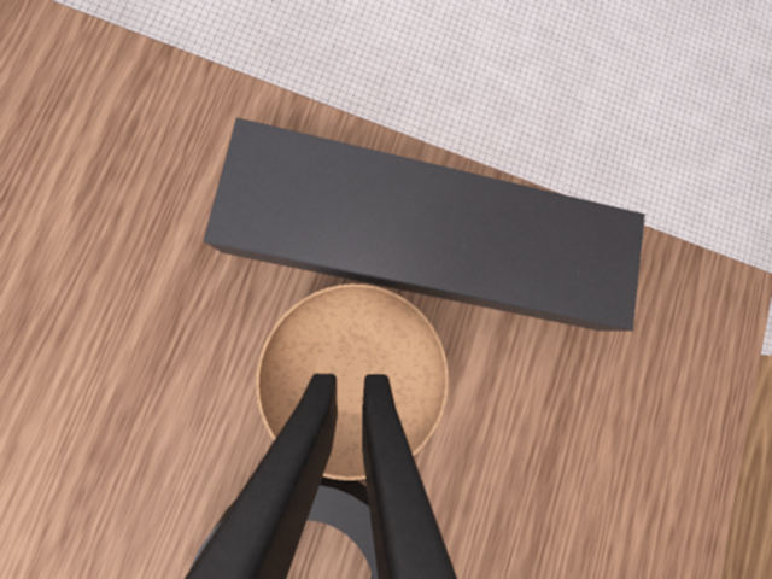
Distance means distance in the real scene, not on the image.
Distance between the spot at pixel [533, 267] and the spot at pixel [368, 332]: 10.2 cm
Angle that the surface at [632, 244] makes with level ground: 0 deg
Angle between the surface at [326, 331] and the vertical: 67 deg
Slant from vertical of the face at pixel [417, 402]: 53 deg
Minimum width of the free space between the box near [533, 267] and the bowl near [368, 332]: 0.5 cm
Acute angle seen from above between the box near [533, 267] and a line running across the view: 11 deg
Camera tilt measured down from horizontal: 81 deg
